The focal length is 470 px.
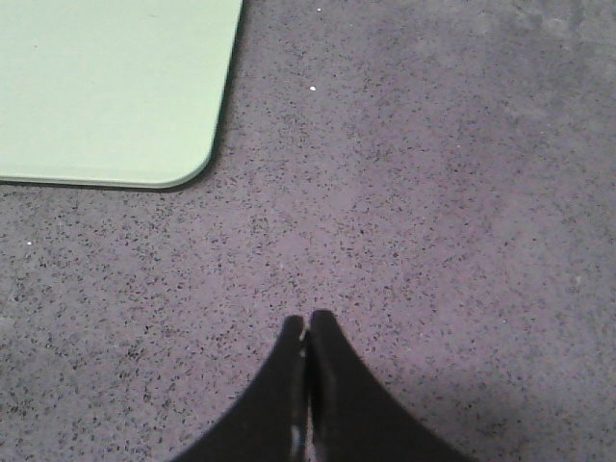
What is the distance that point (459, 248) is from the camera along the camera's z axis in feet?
1.005

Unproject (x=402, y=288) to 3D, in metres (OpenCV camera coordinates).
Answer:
(0.060, 0.042, 0.290)

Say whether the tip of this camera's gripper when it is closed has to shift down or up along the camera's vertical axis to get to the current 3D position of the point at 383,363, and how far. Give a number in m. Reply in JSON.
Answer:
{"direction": "down", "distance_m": 0.048}

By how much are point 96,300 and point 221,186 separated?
0.109m

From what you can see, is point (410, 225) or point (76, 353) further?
point (410, 225)

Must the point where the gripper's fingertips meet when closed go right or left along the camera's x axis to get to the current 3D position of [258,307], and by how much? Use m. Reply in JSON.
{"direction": "left", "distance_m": 0.031}

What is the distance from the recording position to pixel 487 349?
0.270 metres

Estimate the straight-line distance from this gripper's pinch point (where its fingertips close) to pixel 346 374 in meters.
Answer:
0.033

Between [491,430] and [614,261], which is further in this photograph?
[614,261]

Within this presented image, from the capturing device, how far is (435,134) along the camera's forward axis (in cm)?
36.3

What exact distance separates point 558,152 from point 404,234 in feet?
0.464

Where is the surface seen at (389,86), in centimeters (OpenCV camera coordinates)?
(7.0, -11.1, 39.3)

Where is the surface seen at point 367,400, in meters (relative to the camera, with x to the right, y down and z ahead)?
(0.010, 0.029, 0.076)

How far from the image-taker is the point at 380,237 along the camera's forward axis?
0.311 metres

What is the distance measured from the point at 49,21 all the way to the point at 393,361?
412 mm

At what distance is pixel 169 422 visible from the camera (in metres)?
0.247

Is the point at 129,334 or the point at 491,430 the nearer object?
the point at 491,430

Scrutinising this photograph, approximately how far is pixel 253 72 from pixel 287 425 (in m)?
0.368

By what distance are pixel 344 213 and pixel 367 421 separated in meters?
0.254

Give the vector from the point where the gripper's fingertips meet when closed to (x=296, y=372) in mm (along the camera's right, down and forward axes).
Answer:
(-4, -4, -30)

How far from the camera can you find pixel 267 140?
1.174ft

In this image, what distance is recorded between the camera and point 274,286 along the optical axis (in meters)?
0.290

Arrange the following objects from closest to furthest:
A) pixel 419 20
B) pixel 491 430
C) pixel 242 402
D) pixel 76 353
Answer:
1. pixel 242 402
2. pixel 491 430
3. pixel 76 353
4. pixel 419 20

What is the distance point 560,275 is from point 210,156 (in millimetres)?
242

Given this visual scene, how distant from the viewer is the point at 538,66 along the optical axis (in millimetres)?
407

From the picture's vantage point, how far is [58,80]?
15.26 inches

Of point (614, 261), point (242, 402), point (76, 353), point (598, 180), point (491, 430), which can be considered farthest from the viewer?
point (598, 180)
